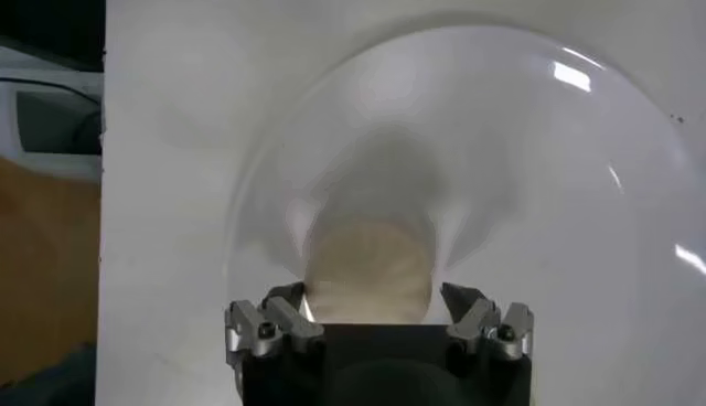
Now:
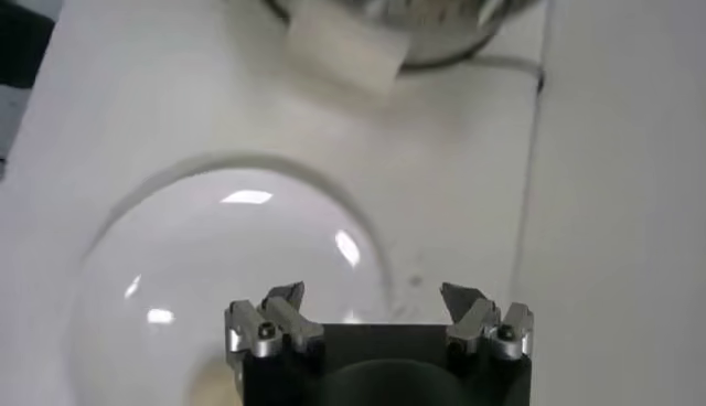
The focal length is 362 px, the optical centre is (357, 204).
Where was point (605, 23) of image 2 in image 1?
out of view
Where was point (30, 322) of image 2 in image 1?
[186, 319]
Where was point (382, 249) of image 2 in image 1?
[674, 135]
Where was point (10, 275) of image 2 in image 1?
[148, 259]
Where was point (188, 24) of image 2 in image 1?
out of view
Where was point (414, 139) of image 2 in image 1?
out of view
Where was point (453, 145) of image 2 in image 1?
out of view
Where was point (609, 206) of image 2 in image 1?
out of view
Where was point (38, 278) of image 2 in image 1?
[179, 260]
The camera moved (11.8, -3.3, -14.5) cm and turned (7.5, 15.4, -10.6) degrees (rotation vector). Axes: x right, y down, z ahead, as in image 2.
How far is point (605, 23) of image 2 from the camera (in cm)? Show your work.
Same point in image 1: out of view, so can't triangulate
Estimated depth ≈ 55.8 cm
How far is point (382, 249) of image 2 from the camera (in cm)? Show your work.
Same point in image 1: (674, 135)
Lens distortion: small
Corrected for the turn = (674, 135) rotated by (-7.5, -15.4, 10.6) degrees = (533, 232)
Disparity in x = 533 − 382 = 151 px
Pixels from centre = 533 − 357 = 176 px
Depth = (focal length × move right − pixels from centre × move ahead) ÷ disparity = (362 × 11.8 − 176 × (-14.5)) ÷ 151 = (4271.6 − (-2552)) ÷ 151 = 6823.6 ÷ 151 = 45.2 cm
